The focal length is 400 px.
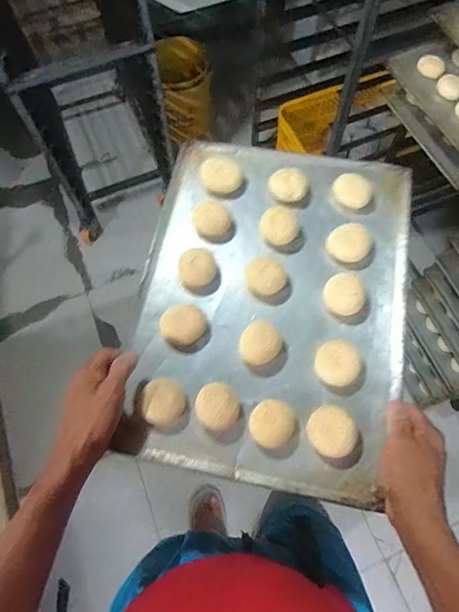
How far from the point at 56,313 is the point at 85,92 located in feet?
3.42

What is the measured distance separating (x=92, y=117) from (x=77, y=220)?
2.211 ft

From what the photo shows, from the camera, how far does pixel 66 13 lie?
1710 millimetres

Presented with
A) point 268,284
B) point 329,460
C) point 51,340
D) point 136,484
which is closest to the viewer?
point 329,460

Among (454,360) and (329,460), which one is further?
(454,360)

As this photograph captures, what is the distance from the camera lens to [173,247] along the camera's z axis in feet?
1.80

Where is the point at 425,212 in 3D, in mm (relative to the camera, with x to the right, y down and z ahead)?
(768, -369, 1580)

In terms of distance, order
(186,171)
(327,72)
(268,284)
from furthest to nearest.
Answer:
(327,72)
(186,171)
(268,284)

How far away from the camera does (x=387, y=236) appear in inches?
21.04

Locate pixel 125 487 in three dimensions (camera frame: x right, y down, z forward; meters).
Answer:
(-0.307, 0.536, 1.189)

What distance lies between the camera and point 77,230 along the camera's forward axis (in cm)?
154.4

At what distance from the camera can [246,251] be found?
54.8 cm

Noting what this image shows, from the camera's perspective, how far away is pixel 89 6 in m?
1.72

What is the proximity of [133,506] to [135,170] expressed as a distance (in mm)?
1344

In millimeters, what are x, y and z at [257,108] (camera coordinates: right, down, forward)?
(109, -770, 1568)

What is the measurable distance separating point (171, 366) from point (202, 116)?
155.9 centimetres

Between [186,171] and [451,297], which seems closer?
[186,171]

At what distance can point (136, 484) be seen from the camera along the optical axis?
1.20m

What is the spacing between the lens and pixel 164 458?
0.45m

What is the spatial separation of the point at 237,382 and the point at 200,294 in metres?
0.13

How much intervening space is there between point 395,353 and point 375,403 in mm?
65

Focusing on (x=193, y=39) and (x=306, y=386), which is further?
(x=193, y=39)

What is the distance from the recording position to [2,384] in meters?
1.47
